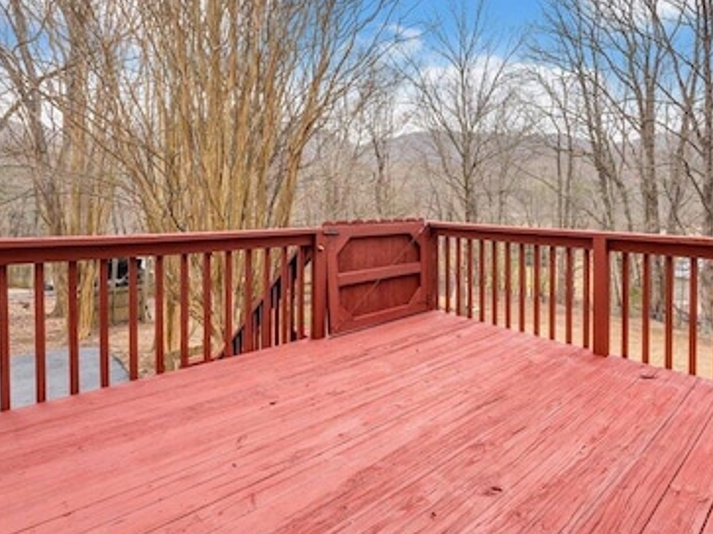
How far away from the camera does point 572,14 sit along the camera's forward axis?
9365mm

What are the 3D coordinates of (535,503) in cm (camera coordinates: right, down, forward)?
(63, 80, 175)

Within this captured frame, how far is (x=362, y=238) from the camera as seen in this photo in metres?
3.93

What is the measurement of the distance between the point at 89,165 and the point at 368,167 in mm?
5008

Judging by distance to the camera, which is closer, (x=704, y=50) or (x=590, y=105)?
(x=704, y=50)

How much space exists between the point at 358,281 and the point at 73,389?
72.2 inches

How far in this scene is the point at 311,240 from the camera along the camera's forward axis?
385 cm

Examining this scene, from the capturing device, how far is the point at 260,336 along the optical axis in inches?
154

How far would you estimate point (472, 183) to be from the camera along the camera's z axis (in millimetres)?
11004

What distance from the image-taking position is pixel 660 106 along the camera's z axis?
900 cm

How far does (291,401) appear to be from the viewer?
277cm

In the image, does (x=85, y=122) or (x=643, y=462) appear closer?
(x=643, y=462)

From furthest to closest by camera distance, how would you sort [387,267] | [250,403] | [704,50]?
[704,50] > [387,267] > [250,403]

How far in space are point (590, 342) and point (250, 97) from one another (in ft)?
11.9

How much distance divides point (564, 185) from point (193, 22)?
9151mm

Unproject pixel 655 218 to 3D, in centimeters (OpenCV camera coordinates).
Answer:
(629, -100, 962)

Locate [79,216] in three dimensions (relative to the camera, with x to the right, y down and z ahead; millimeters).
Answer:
(-3559, -729, 7249)

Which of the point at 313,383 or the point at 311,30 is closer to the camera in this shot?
the point at 313,383

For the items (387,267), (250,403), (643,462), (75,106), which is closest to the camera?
(643,462)

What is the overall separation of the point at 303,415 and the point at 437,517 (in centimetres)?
101

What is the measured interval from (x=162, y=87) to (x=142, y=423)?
10.7 feet

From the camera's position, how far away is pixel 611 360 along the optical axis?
10.1 ft

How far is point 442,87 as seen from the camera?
34.2 feet
